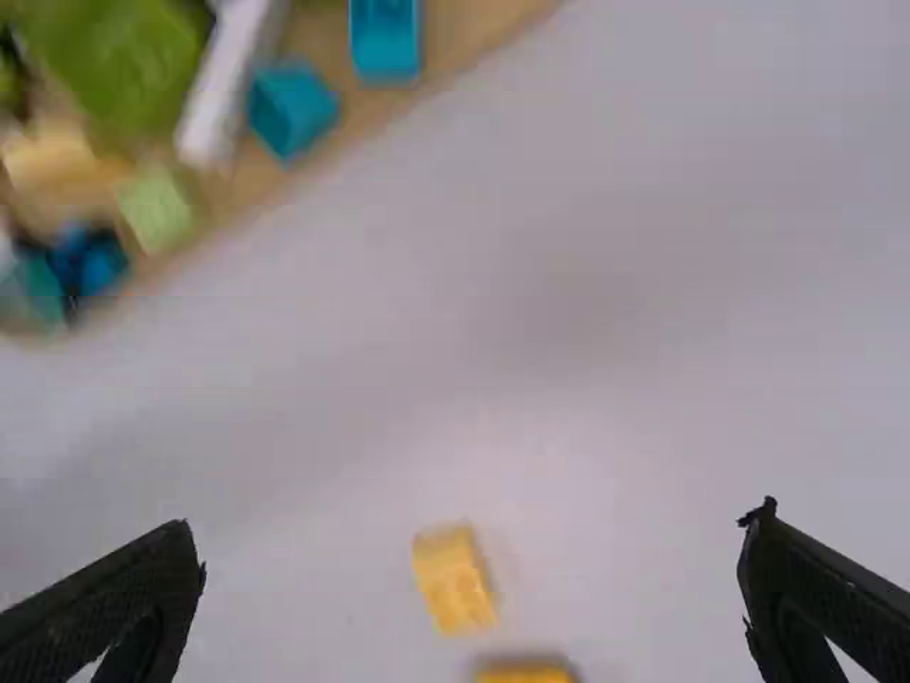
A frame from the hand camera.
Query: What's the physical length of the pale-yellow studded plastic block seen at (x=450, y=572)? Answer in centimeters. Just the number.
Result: 5.4
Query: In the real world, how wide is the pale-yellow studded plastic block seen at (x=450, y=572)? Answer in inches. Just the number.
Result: 1.4
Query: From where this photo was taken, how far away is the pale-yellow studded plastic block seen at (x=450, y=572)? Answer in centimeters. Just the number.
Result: 29.2
